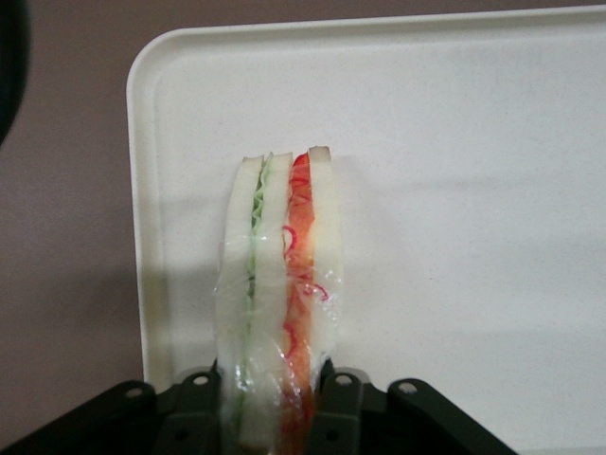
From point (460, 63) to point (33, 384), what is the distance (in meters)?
0.308

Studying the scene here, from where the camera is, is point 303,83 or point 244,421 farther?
point 303,83

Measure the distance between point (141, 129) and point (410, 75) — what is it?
0.509 feet

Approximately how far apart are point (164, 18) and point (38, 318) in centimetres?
18.8

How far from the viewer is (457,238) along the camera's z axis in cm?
21.0

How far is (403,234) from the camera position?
209mm

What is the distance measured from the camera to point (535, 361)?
0.692 ft

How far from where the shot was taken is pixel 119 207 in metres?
0.211

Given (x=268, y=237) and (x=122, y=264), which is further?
(x=122, y=264)

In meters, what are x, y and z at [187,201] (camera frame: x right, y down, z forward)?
(-0.067, -0.018, 0.209)

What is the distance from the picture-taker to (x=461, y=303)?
0.210 meters

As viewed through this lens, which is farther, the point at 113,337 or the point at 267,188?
the point at 113,337

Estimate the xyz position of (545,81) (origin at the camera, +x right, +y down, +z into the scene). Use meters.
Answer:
(0.138, -0.086, 0.209)

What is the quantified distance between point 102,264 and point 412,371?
0.189 metres

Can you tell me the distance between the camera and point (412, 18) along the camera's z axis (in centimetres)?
19.9

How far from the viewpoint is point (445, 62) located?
20.9 centimetres

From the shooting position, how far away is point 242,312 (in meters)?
0.133
